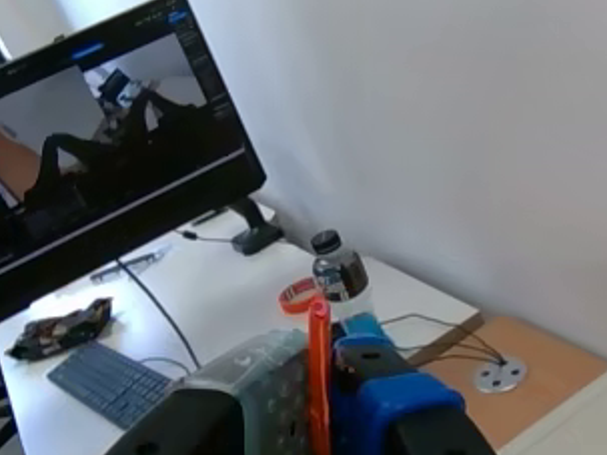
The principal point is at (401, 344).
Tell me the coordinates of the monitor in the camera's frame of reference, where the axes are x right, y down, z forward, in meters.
(-0.645, -0.278, 1.312)
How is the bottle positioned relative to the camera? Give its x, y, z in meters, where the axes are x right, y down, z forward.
(-0.080, -0.091, 1.078)
